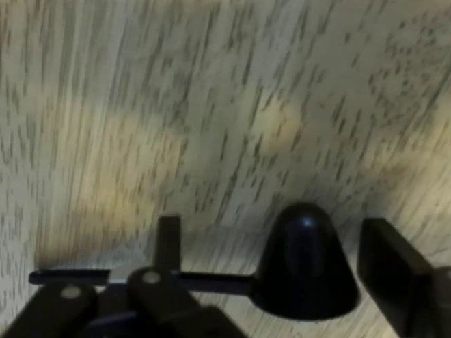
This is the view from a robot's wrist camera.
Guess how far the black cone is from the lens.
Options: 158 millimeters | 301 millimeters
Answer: 158 millimeters
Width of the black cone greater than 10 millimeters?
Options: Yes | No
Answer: Yes
